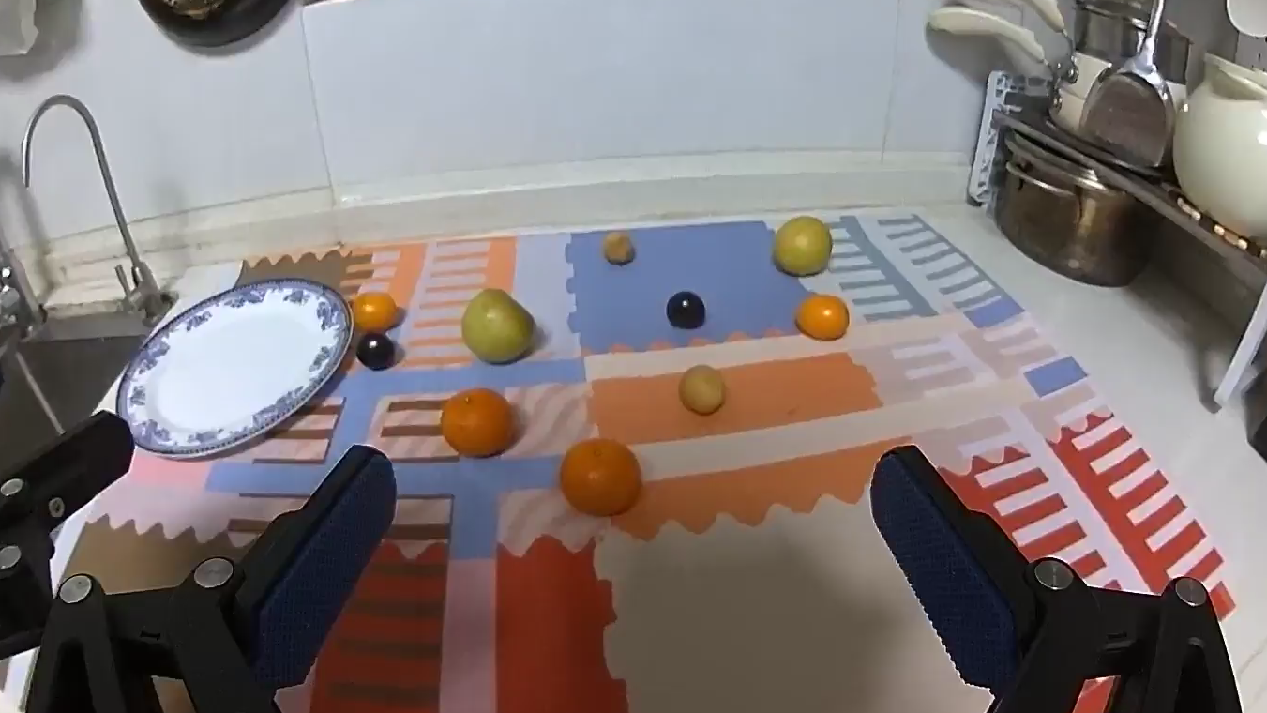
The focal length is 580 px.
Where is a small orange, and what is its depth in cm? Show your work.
Location: (476, 425)
Opposite edges: (476, 388), (476, 456)
Span in the image = 456 − 388 = 68 px
Real span ≈ 3.8 cm
Distance = focal length × real span ÷ span in the image = 580 × 3.8 ÷ 68 = 32.4 cm
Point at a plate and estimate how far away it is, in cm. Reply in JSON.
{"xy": [248, 357], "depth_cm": 37.7}
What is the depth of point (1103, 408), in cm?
30.2
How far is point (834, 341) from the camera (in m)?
0.397
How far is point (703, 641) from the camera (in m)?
0.213
